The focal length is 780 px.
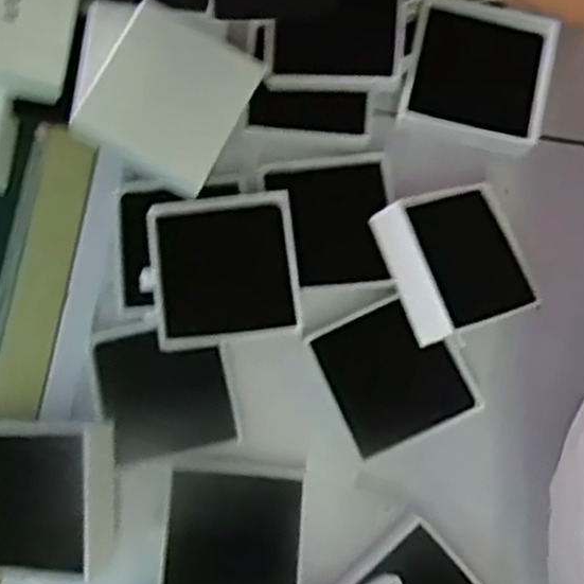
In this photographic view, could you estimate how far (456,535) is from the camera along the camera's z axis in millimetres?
530

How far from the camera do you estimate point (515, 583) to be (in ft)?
1.728

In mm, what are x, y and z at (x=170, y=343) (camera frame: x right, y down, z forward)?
(-75, 31, 483)

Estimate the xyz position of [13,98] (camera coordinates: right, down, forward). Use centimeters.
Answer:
(-19.6, -13.6, 53.2)

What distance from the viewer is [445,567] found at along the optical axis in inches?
19.80

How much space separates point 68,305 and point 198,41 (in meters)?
0.199

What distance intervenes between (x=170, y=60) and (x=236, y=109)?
0.053m

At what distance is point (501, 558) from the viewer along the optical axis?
1.741ft

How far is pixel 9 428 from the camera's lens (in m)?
0.497

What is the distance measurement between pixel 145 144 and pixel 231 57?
0.079 m

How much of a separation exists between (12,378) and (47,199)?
123 millimetres

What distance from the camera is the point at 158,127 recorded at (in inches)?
19.57

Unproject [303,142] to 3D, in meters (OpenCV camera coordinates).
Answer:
(0.008, -0.103, 0.532)

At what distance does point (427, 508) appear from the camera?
53.1 centimetres

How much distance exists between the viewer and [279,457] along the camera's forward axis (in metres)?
0.517

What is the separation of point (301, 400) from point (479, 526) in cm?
14.3

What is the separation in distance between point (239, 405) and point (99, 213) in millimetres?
160

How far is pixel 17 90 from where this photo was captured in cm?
52.9
